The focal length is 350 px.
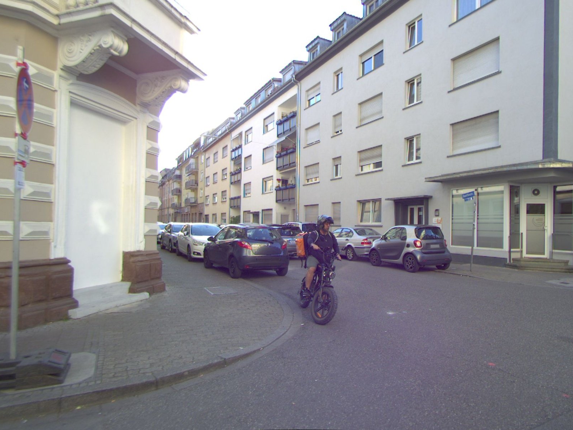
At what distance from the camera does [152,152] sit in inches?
297

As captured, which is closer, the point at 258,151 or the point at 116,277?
the point at 116,277

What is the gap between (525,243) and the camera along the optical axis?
12.8m

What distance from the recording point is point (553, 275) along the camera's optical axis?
10300 millimetres

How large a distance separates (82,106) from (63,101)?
692 millimetres

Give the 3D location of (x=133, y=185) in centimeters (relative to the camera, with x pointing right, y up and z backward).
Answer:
(-298, 55, -703)

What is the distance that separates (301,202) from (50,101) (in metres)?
21.5

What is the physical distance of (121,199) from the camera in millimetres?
7010

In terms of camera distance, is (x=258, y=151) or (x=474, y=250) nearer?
(x=474, y=250)

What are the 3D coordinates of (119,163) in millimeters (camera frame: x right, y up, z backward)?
(-3228, 966, -7006)

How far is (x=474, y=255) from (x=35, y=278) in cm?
1376

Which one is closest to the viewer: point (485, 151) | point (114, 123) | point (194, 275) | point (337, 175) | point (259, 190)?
point (114, 123)

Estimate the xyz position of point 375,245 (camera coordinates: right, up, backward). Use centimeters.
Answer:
(332, -111, -1302)

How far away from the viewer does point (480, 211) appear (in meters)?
13.5

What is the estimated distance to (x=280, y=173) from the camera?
31.4 m

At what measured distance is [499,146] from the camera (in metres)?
12.7

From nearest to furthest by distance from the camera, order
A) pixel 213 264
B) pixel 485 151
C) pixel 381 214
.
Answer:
pixel 213 264 → pixel 485 151 → pixel 381 214

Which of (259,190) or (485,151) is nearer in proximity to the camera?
(485,151)

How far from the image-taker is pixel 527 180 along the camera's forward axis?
505 inches

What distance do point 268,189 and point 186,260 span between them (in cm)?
1952

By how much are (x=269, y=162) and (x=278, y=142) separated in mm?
1936

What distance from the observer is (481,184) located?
13440 mm

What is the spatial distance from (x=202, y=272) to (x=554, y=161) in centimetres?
1130
